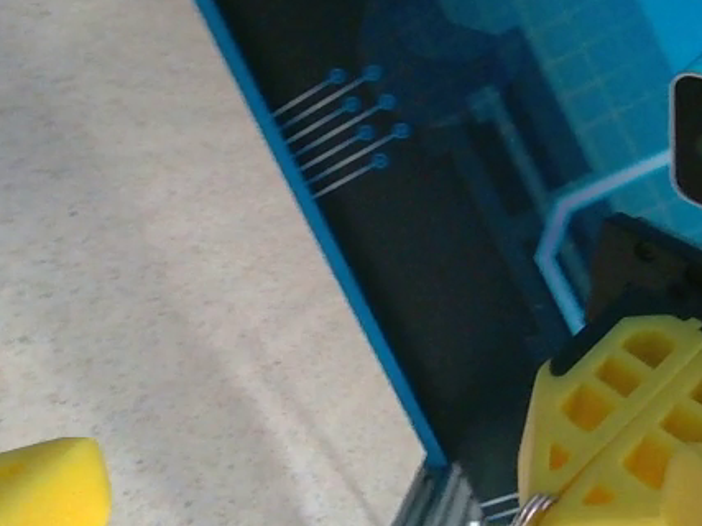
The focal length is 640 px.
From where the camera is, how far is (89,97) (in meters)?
0.494

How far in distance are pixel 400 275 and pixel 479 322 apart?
4.27 inches

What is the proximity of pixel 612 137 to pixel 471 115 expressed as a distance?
0.496ft

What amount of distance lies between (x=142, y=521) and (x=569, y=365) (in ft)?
1.013

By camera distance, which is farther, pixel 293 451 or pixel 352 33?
pixel 352 33

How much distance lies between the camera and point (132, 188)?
49.6cm

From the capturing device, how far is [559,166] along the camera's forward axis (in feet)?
2.223

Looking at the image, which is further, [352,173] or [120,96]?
[352,173]

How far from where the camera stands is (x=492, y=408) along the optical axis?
0.759 metres

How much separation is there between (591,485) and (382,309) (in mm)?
647

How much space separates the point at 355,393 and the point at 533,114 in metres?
0.350

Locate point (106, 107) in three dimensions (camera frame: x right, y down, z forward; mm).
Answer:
(-193, -123, 507)

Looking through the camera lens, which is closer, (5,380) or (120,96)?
(5,380)

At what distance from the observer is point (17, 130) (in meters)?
0.422

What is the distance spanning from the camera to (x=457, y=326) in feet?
2.478

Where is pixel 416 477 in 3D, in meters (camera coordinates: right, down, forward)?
(0.075, 0.243, 0.730)

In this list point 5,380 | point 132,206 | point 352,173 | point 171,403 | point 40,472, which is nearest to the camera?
point 40,472

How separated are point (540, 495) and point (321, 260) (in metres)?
0.582

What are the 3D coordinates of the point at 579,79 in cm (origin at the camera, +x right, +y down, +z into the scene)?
(23.9, -19.1, 65.2)

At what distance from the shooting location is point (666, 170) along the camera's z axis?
640 mm

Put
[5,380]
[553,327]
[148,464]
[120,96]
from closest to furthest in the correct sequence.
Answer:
1. [5,380]
2. [148,464]
3. [120,96]
4. [553,327]

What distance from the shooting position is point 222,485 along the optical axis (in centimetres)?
44.7

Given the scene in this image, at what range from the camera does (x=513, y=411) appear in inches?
29.58
